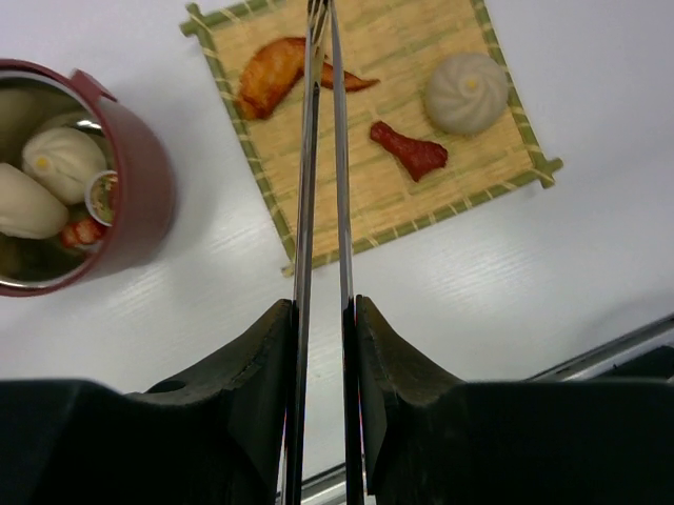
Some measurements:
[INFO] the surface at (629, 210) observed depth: 32.9 cm.
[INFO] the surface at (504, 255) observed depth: 33.7 cm.
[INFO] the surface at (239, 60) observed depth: 32.0 cm.
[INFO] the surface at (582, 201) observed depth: 32.9 cm.
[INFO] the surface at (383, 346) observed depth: 9.8 cm.
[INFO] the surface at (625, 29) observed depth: 31.4 cm.
